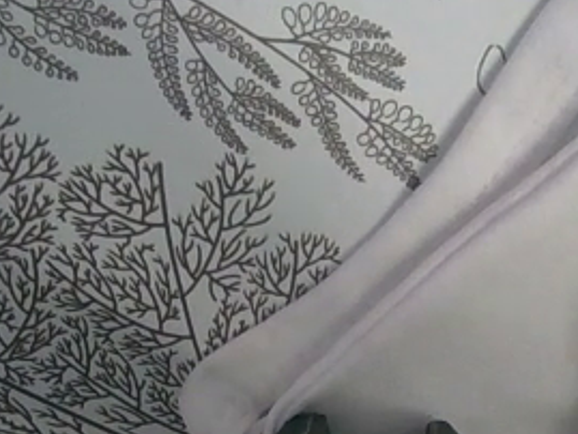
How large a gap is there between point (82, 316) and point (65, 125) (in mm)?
30

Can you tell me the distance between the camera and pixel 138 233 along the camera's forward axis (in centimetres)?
13.2

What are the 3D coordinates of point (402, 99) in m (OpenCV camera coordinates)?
(0.017, -0.017, 0.130)

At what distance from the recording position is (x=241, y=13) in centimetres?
12.3

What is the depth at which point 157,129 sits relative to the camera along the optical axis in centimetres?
12.7

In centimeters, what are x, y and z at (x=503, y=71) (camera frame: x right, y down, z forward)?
(3.3, -2.2, 13.0)

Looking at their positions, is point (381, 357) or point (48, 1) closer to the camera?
point (48, 1)

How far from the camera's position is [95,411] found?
0.14 meters

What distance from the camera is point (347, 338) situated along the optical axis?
0.468 ft

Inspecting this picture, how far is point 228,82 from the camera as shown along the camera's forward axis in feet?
0.41

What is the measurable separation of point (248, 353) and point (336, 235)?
0.083 ft

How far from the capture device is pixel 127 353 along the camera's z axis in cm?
13.9

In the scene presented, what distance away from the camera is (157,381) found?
142 mm

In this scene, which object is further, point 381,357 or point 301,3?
point 381,357

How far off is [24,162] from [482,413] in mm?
90

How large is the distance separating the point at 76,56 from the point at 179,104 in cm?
1.5

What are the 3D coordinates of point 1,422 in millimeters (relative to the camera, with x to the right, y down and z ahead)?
(-47, 34, 141)

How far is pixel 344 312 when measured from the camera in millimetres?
141

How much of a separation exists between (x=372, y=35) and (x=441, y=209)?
0.097 feet

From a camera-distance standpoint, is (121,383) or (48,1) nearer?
(48,1)
